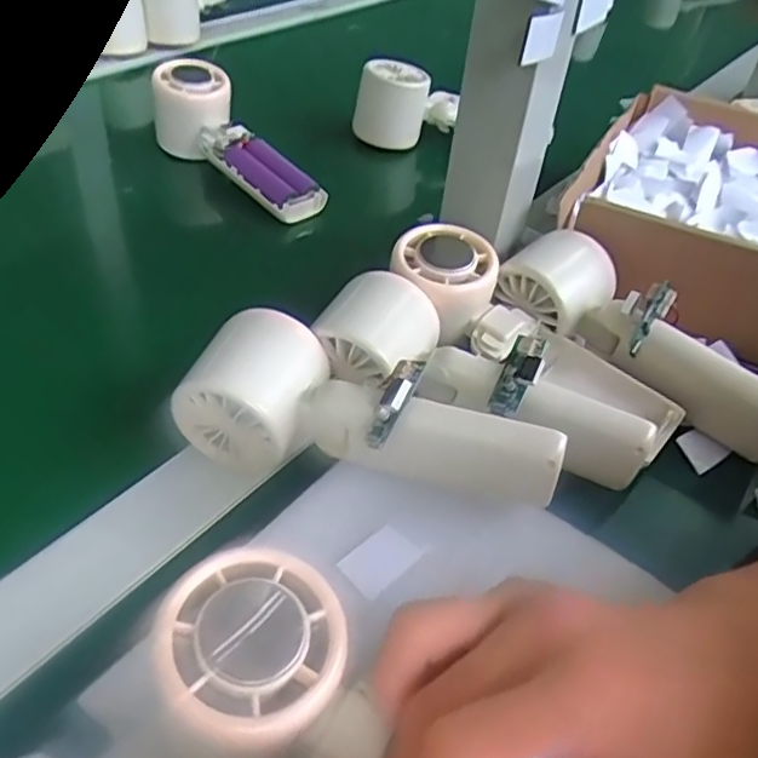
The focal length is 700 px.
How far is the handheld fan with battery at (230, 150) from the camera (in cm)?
51.5
